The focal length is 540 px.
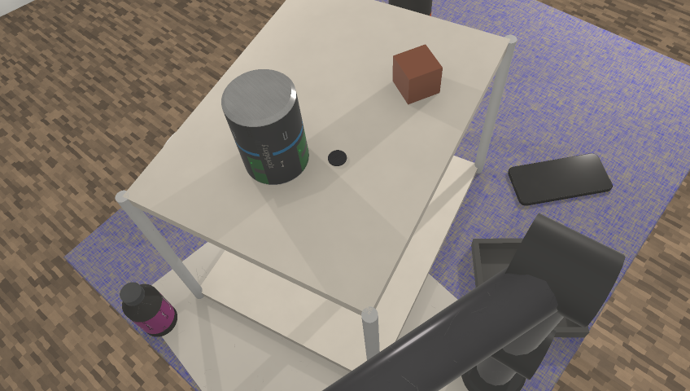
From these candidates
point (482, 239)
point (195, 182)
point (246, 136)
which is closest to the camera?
point (246, 136)

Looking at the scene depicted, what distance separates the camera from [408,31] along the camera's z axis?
715 mm

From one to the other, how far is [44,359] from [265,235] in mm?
1472

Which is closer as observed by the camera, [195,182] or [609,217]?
[195,182]

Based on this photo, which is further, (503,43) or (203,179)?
(503,43)

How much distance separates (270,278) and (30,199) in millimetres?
1562

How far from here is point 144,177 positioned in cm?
61.9

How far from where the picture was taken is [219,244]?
573 mm

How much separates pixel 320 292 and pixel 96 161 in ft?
5.944

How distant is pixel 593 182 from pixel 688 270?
3.432ft

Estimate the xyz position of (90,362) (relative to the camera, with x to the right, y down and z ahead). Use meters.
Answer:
(-0.781, 0.514, 1.661)

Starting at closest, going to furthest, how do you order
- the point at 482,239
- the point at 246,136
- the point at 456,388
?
the point at 246,136
the point at 456,388
the point at 482,239

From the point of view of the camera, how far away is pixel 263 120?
50.8 cm

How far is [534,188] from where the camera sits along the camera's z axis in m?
0.911

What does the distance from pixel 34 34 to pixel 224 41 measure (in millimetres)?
909

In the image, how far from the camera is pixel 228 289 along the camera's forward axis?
2.765 ft

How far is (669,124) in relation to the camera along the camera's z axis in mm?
972

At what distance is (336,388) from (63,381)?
1534 mm

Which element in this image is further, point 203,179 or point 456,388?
point 456,388

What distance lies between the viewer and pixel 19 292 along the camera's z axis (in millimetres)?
1804

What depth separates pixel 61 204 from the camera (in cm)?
197.7

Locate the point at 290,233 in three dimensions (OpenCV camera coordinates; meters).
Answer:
(-0.058, 0.040, 0.567)

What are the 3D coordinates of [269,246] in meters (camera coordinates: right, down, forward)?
(-0.078, 0.053, 0.561)
